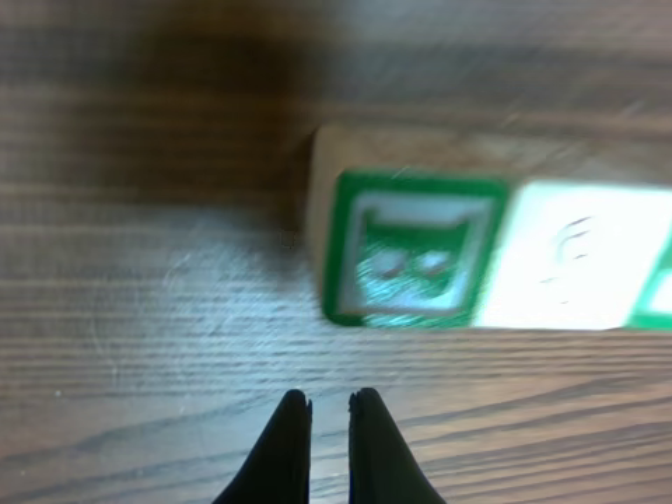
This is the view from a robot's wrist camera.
* **lens-to-point (0, 319) distance (metres):** 0.105
* **point (501, 58) distance to camera (metres):** 0.092
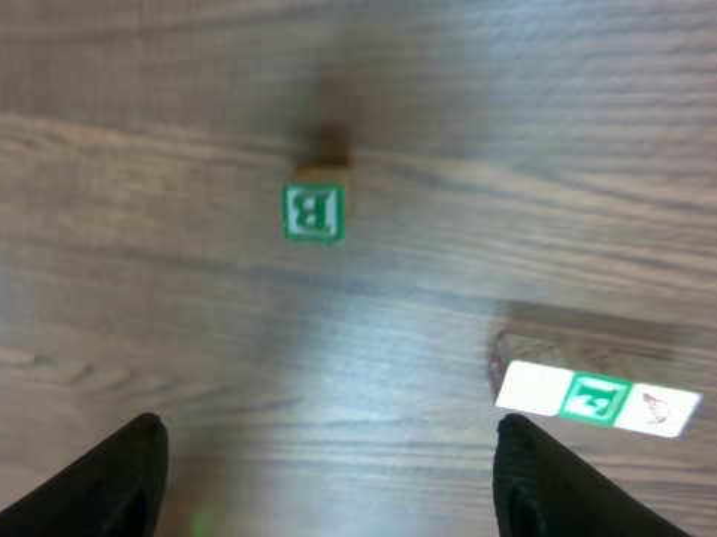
* **lens-to-point (17, 306) distance (metres):** 0.302
* **point (142, 202) distance to camera (metres):** 0.264
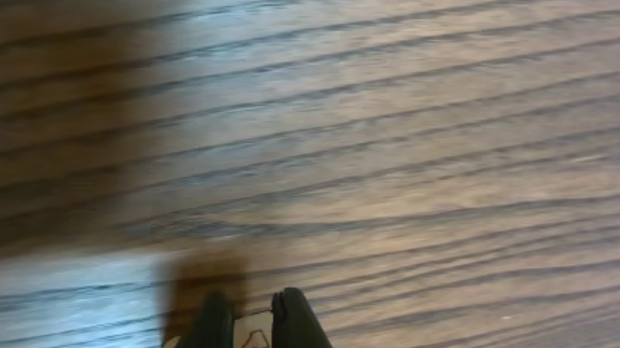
* **lens-to-point (232, 198) distance (metres):** 0.108
* **point (507, 2) distance to camera (metres):** 0.121
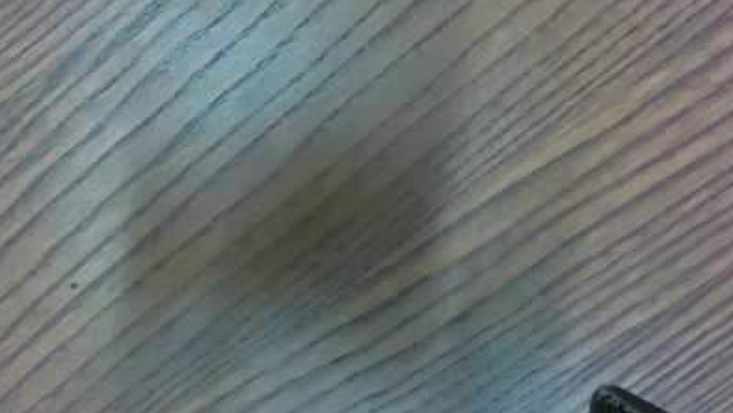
* **lens-to-point (672, 49) distance (metres):** 0.212
* **point (34, 209) distance to camera (metres):** 0.192
